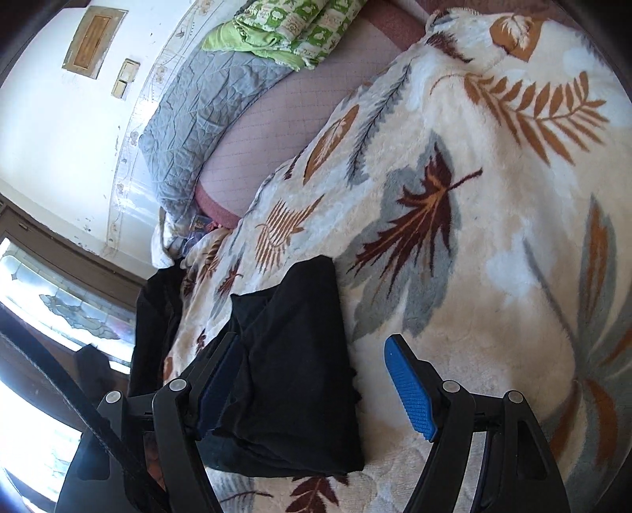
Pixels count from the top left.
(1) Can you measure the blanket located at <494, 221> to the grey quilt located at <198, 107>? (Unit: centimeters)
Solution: 62.7 cm
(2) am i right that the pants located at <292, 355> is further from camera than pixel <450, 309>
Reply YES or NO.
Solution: YES
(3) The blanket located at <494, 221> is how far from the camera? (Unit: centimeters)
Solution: 10.3 cm
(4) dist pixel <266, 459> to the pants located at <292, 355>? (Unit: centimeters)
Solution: 9.3 cm
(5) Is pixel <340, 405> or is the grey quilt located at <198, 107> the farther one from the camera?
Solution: the grey quilt located at <198, 107>
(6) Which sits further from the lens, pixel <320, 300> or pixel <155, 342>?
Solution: pixel <155, 342>
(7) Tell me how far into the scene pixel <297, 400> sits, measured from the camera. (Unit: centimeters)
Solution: 14.6 cm
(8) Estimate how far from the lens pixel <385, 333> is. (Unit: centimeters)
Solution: 14.8 cm
